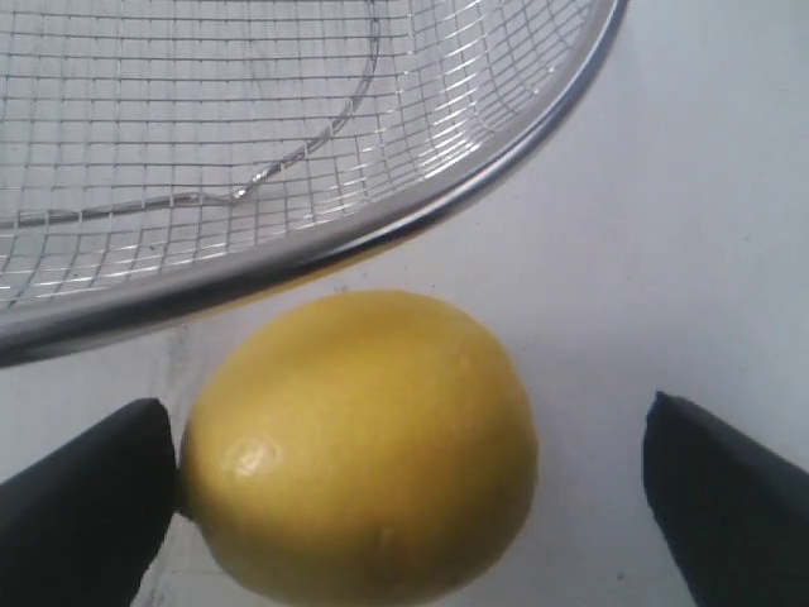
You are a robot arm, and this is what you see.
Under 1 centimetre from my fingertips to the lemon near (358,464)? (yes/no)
No.
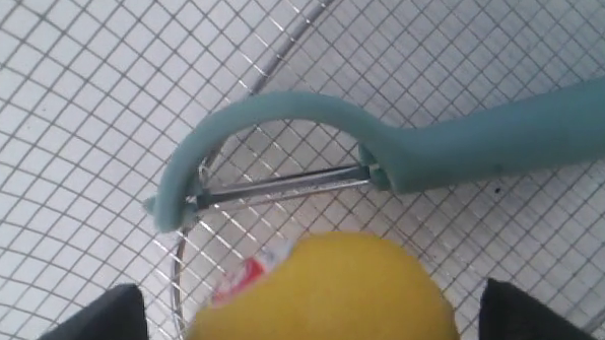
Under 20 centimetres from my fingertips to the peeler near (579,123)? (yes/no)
Yes.
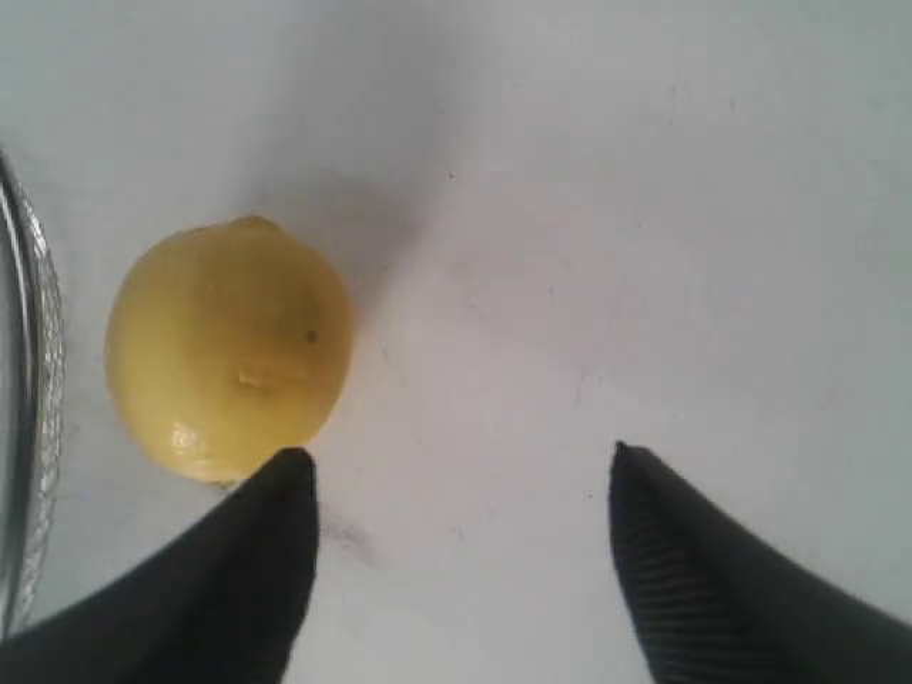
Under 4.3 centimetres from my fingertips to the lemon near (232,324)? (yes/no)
No.
